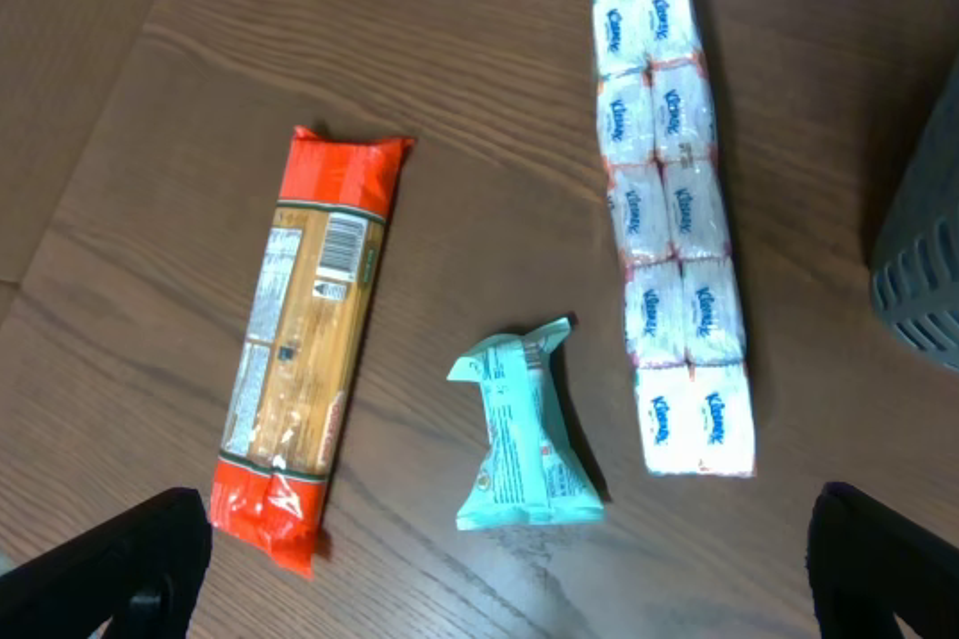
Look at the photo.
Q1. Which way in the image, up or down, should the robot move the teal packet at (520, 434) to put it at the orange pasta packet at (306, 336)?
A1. up

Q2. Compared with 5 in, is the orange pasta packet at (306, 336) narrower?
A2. yes

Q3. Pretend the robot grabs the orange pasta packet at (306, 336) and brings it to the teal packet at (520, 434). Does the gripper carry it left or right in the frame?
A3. right

